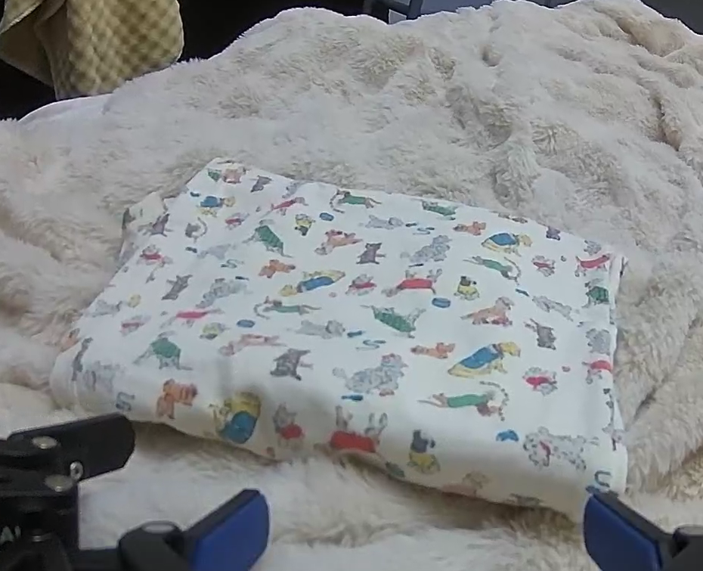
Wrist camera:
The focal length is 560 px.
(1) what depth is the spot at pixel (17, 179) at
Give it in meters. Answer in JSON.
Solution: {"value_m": 0.397}
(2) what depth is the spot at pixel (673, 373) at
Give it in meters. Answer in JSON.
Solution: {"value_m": 0.253}
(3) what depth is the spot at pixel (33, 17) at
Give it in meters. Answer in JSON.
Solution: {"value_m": 1.090}
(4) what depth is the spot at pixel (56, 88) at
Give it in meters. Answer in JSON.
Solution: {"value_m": 1.258}
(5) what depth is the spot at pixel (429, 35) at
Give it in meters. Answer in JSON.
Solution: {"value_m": 0.683}
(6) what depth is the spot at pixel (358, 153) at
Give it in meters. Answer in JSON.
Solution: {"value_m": 0.459}
